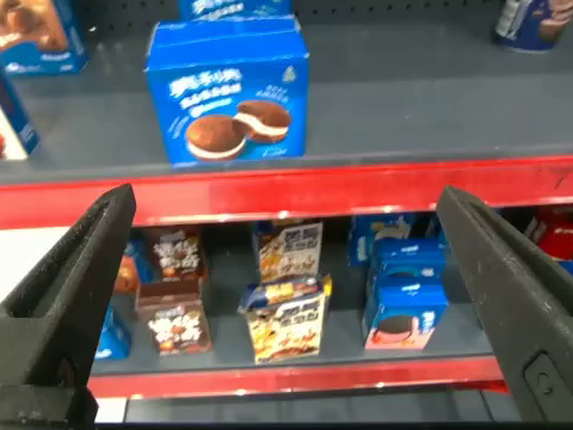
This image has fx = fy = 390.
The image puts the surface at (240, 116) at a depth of 27.3 cm.
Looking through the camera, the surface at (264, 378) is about 60.8 cm away.
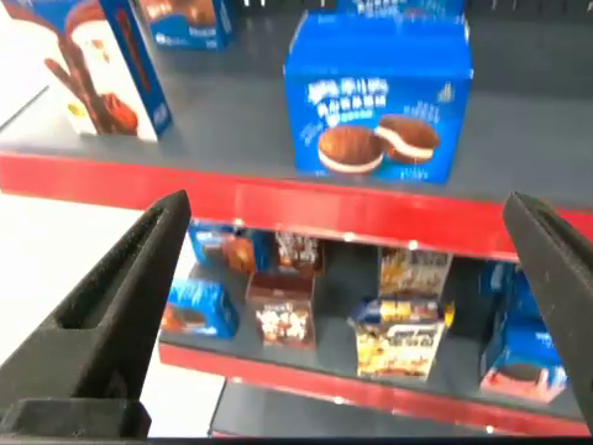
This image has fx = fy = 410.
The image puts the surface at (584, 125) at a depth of 29.5 cm.
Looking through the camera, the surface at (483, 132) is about 30.0 cm away.
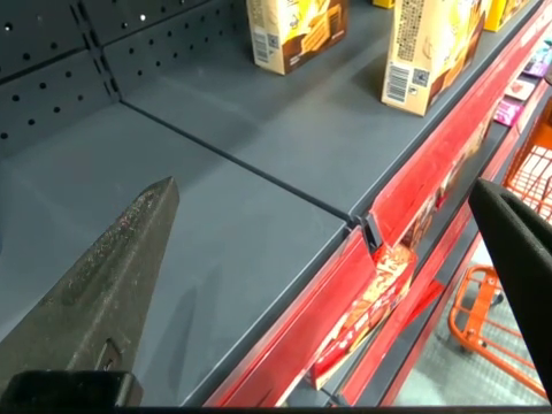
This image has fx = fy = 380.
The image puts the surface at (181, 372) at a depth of 20.8 cm.
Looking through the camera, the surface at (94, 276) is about 8.5 cm away.
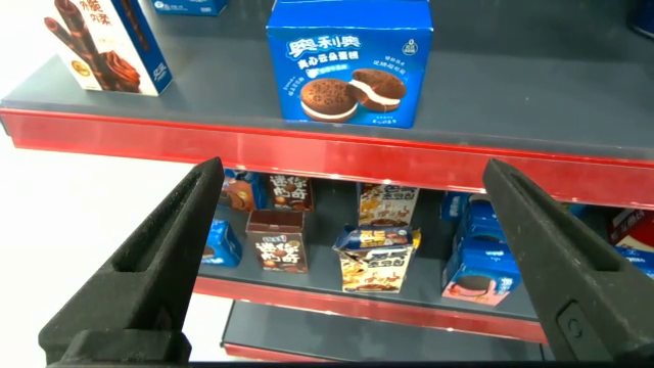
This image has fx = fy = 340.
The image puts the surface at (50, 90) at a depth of 32.1 cm.
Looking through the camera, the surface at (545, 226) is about 9.1 cm away.
